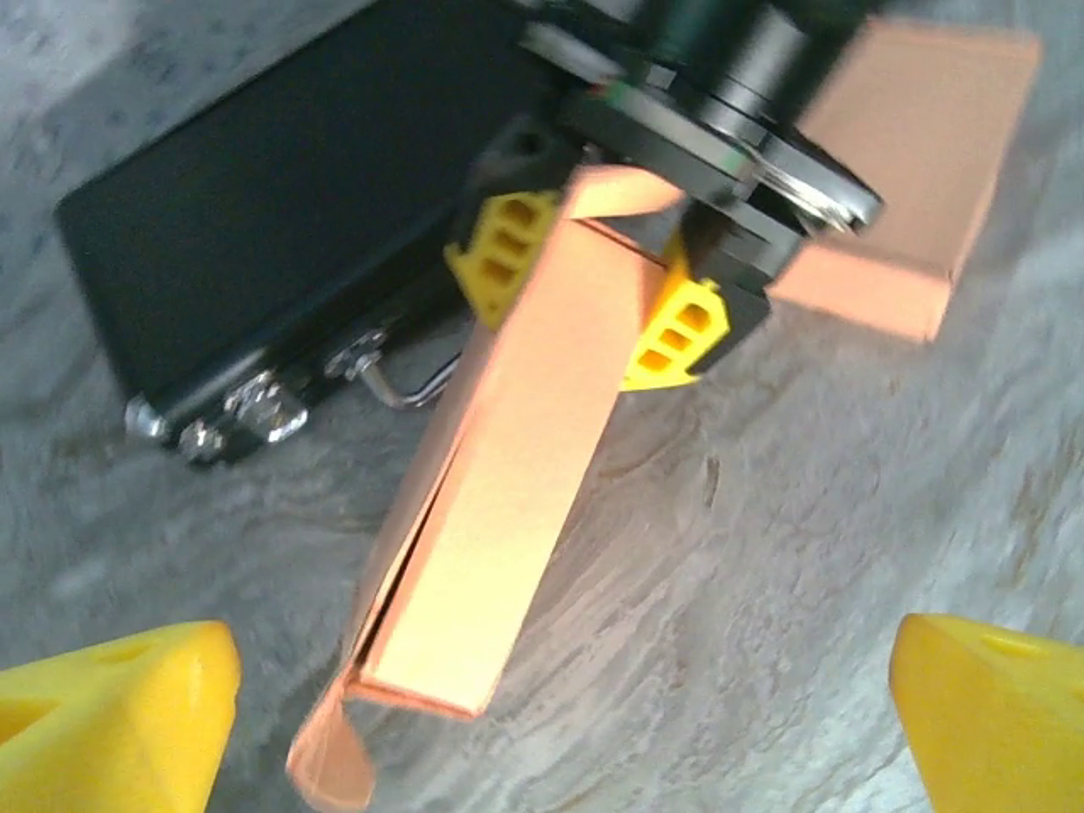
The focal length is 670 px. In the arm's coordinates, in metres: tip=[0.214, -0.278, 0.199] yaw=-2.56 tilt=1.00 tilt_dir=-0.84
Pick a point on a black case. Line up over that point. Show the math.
Black case: pixel (276, 232)
Where the gripper would land: (670, 749)
Offset right in the picture ≈ -0.172 m
Offset up in the picture ≈ 0.228 m
Picture right, in the arm's axes = (cos(yaw), sin(yaw)) = (cos(-2.56), sin(-2.56)) = (-0.836, -0.549)
Picture up, in the arm's axes = (-sin(yaw), cos(yaw)) = (0.549, -0.836)
Move = offset right × picture right + offset up × picture up = -0.172 × (-0.836, -0.549) + 0.228 × (0.549, -0.836) = (0.269, -0.096) m
Goal = tip + move = (0.214, -0.278) + (0.269, -0.096) = (0.483, -0.374) m
Distance to move = √(0.269² + (-0.096)²) = 0.286 m
Already lined up (within 0.02 m)? 0.286 ≥ 0.02, so no
